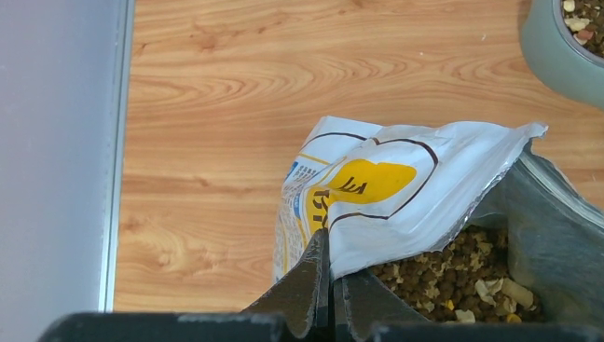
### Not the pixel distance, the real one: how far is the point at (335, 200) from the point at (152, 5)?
I get 495 millimeters.

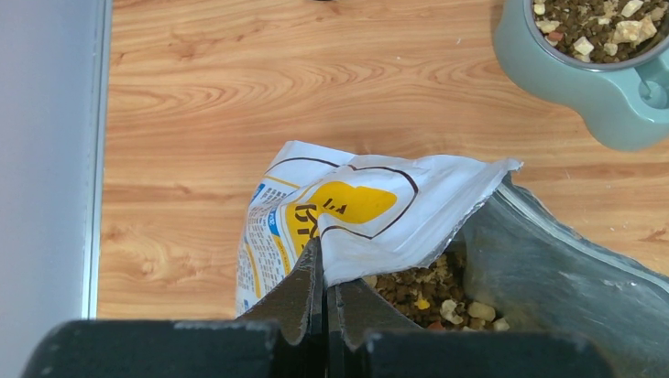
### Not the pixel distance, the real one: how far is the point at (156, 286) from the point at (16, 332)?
I get 157 millimeters.

